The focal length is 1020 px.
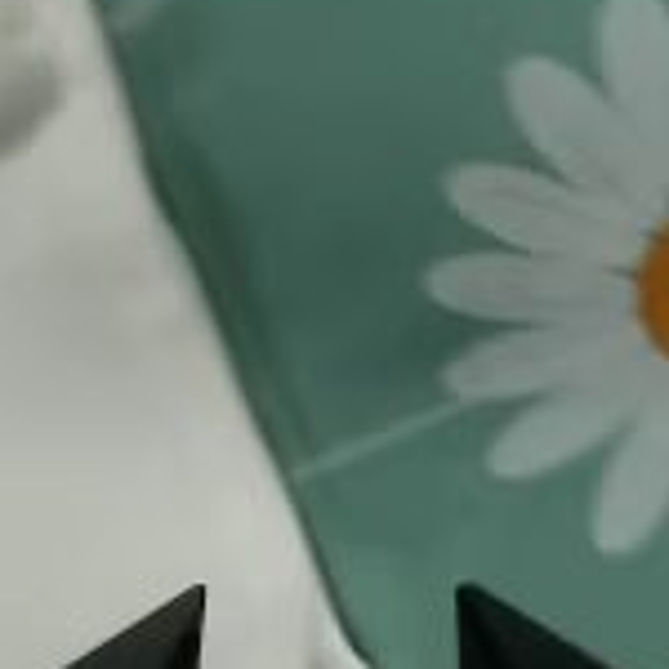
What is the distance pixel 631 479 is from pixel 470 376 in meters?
0.040

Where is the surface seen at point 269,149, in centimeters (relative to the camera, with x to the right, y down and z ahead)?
(-1.4, -4.0, 22.8)

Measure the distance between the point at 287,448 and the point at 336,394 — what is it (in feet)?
0.067

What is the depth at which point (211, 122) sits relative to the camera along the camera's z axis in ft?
0.760

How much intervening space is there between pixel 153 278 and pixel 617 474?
11.7 centimetres

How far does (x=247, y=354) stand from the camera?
0.244 meters

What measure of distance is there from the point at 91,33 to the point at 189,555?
5.18 inches

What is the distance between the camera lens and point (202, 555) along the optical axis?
10.48 inches

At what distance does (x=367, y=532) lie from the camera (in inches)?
9.63

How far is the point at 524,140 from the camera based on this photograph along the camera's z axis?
0.672ft

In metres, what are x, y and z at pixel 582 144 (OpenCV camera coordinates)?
(0.048, -0.036, 0.201)

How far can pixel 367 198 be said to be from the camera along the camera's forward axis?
0.221 meters

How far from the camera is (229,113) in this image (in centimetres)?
22.9

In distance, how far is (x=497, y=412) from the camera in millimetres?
222

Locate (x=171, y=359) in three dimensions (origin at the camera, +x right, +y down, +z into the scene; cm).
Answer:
(-4.0, 0.6, 25.3)

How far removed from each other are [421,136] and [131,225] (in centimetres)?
7.6

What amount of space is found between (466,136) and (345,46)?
31mm

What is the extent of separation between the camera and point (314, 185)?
226 mm
